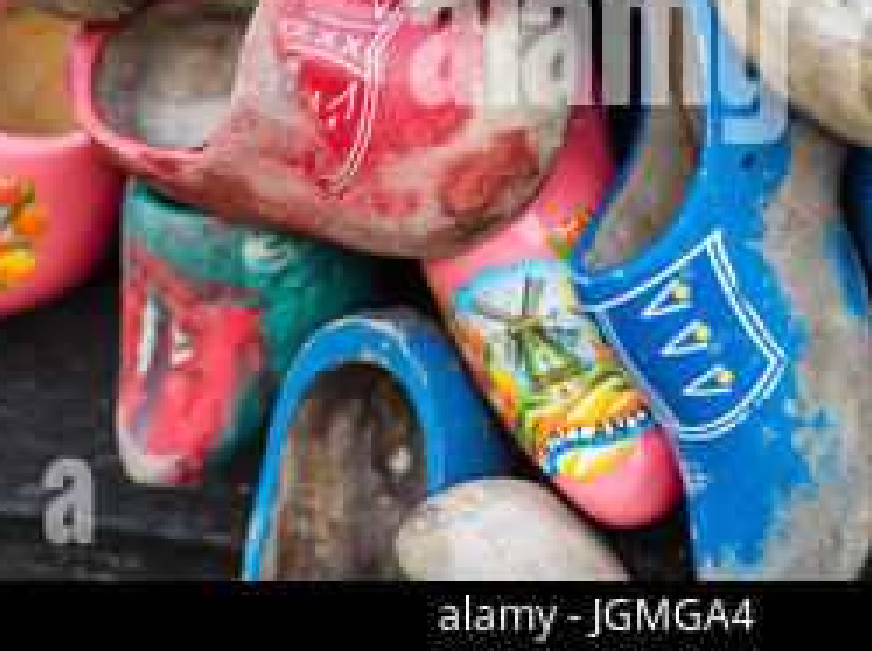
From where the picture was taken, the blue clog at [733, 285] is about 908 millimeters away.
